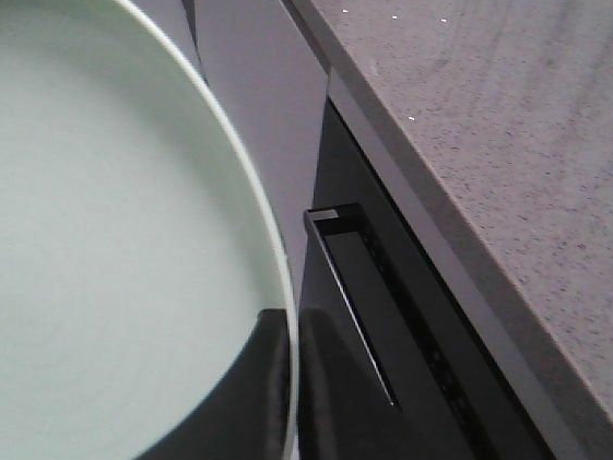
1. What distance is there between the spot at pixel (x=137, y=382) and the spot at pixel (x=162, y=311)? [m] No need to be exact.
The distance is about 0.02m.
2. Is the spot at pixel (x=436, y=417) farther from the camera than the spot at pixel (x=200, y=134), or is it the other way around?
The spot at pixel (x=436, y=417), I'd say.
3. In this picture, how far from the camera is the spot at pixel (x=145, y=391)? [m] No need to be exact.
0.14m from the camera.
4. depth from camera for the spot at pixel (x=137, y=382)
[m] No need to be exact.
Around 0.15m.
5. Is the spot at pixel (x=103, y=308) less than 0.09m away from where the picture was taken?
no
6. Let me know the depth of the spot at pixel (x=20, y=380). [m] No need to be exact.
The camera is 0.16m from the spot at pixel (x=20, y=380).
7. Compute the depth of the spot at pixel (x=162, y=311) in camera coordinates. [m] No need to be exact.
It's 0.14m away.
